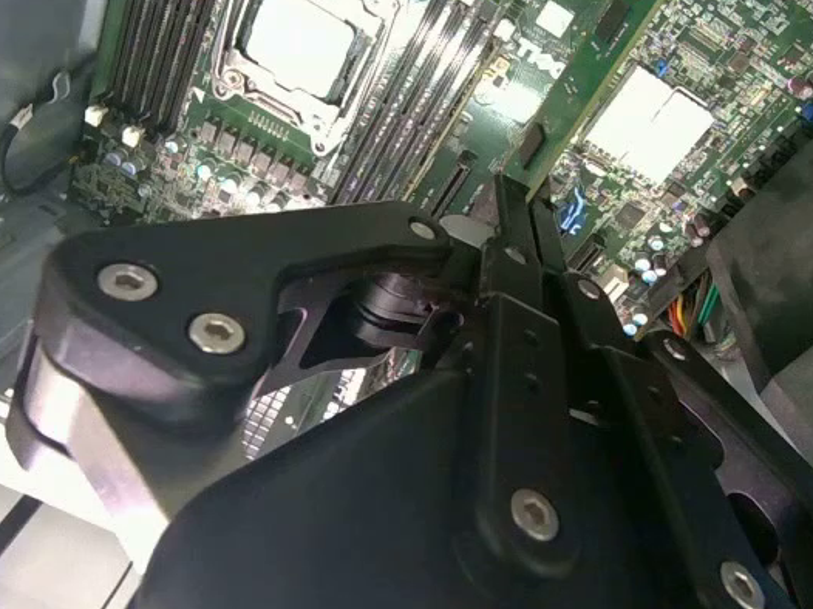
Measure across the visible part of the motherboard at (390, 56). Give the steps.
Physical size ~ 32.7 cm
Edge pixels: (112, 3), (793, 133)
Size in the image = sqrt((793 - 112)**2 + (133 - 3)**2) = 693 px
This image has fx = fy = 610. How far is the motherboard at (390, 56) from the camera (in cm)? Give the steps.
Depth = focal length * physical size / size in the image = 610 * 32.7 / 693 = 28.8 cm
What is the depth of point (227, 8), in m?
0.282
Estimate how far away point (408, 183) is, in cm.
32.1
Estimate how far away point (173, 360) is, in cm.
6.6
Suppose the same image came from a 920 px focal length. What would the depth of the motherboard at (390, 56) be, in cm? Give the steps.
Depth = focal length * physical size / size in the image = 920 * 32.7 / 693 = 43.4 cm
